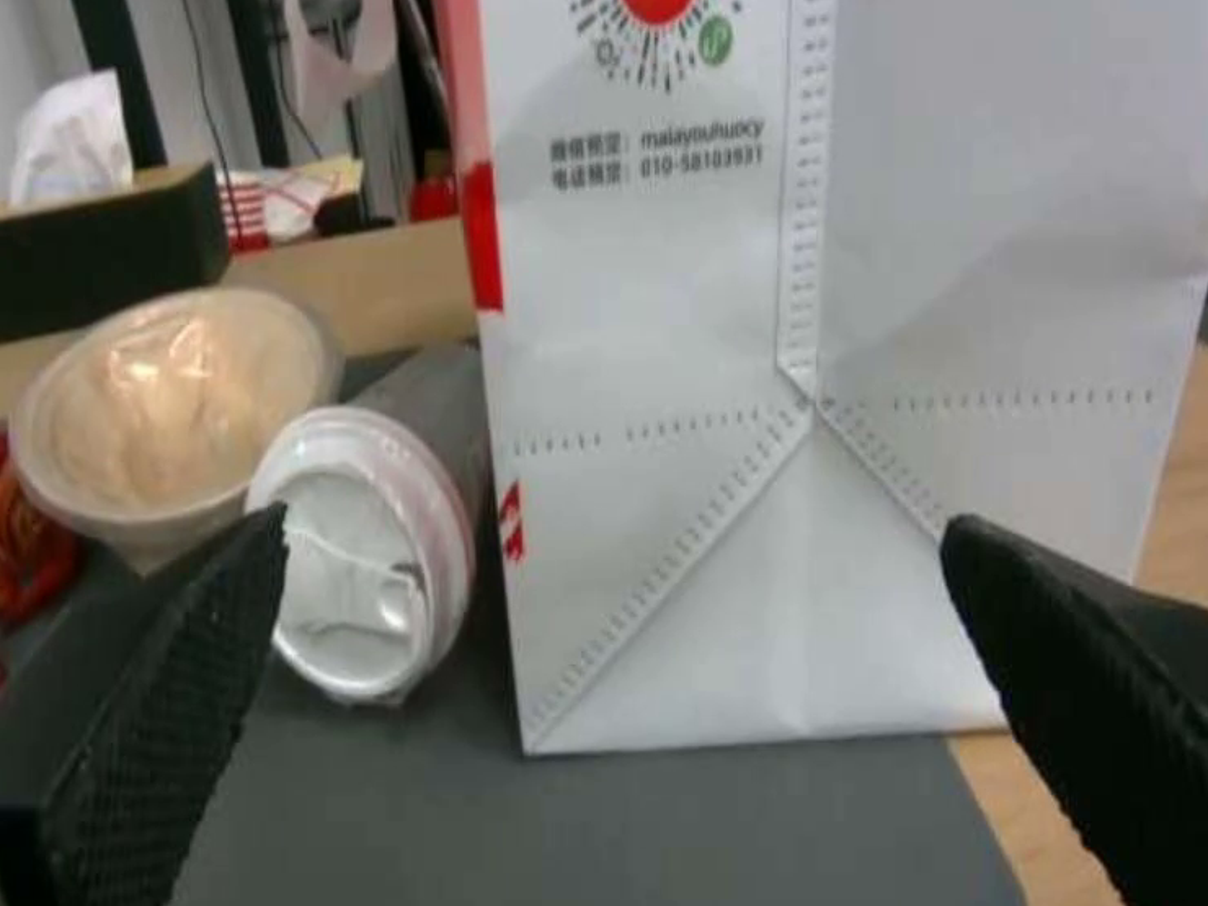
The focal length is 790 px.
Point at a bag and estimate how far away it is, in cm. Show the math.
Location: (838, 314)
Edges: (480, 330), (1197, 330)
Size in the image = 1197 − 480 = 717 px
True size ≈ 19.5 cm
Distance from the camera = focal length × true size ÷ size in the image = 790 × 19.5 ÷ 717 = 21.5 cm
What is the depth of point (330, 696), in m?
0.306
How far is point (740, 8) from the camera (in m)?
0.196
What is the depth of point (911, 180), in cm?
20.7
